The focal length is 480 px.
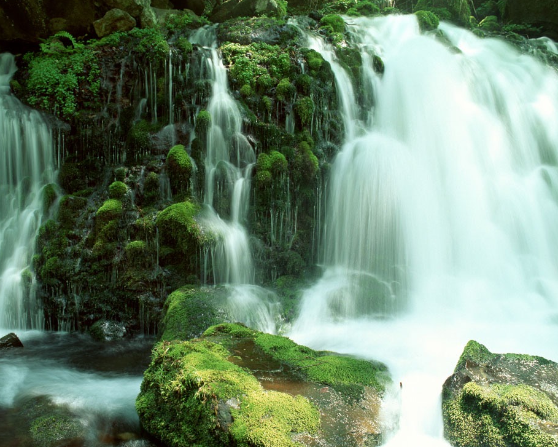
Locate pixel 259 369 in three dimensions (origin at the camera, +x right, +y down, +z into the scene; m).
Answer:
(-0.19, 1.40, 4.49)

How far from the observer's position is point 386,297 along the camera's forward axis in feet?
25.1

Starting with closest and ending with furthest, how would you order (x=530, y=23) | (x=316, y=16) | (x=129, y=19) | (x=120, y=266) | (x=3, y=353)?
(x=3, y=353), (x=120, y=266), (x=129, y=19), (x=316, y=16), (x=530, y=23)

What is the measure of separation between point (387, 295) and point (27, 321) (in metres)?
5.71

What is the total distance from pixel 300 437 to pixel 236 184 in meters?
5.28

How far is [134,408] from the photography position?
4.64m

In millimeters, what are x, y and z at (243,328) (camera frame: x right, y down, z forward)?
(-420, 1232, 5504)

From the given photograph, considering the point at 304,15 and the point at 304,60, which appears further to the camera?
the point at 304,15

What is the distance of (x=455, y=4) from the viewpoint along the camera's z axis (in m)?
15.5

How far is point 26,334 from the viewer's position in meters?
6.98

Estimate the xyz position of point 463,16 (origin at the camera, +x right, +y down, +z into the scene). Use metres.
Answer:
(5.66, -6.35, 15.47)

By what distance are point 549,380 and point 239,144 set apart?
19.8 feet

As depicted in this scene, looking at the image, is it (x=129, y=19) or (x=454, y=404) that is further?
(x=129, y=19)

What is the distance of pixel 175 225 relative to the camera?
7.29 meters

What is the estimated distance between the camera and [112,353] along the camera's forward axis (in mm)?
6288

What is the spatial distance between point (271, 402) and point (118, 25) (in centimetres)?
955

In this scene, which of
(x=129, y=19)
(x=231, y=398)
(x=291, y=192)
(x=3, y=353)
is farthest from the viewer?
(x=129, y=19)

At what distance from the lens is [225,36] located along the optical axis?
10.8m

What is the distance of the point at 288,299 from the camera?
7.42m

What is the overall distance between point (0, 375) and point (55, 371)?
0.61 metres

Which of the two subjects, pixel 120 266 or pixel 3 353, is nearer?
pixel 3 353

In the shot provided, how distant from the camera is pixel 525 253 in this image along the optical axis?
29.3 ft

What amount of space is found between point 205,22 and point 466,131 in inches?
267
